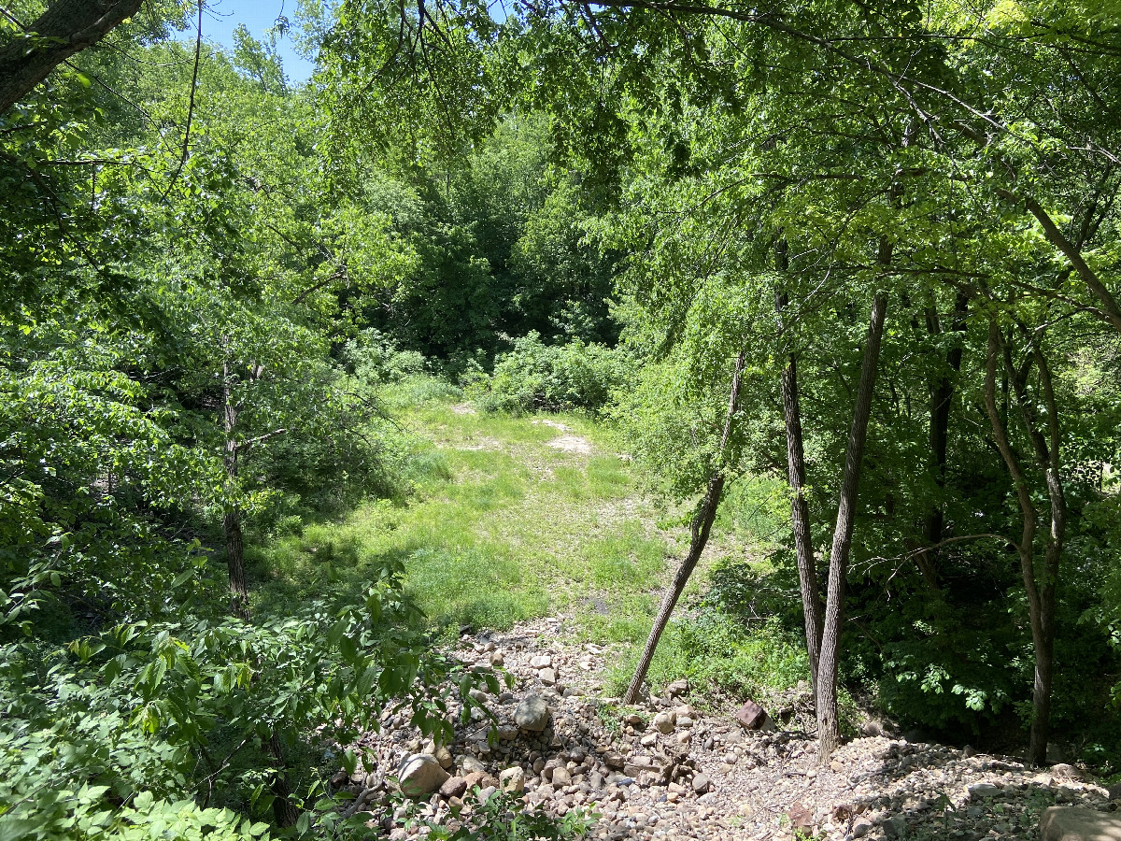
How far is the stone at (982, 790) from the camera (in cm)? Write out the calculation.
Opposite edges: (968, 793), (1001, 789)
Real span ~ 23.6 cm
Span in the image = sqrt((1001 - 968)**2 + (793 - 789)**2) = 33 px
Focal length ~ 640 px
Depth = focal length * real span / span in the image = 640 * 23.6 / 33 = 457.7 cm
